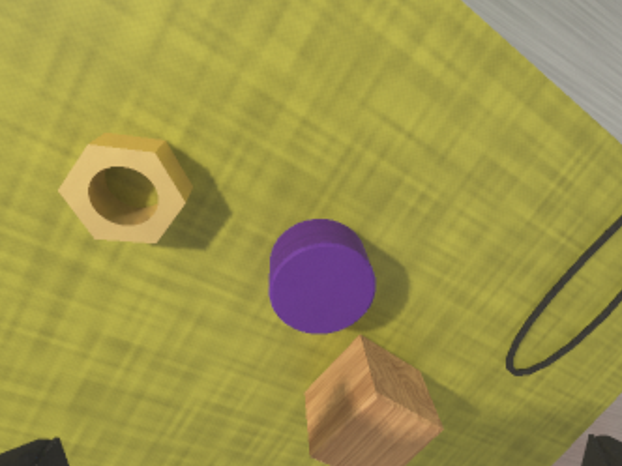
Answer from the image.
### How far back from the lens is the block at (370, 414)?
18.2 centimetres

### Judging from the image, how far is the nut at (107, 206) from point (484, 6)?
14.9 centimetres

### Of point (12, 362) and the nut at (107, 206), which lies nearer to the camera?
The nut at (107, 206)

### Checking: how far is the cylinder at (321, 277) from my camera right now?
17.3 centimetres

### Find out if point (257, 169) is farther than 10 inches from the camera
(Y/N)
N

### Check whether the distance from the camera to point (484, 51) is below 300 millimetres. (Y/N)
Y

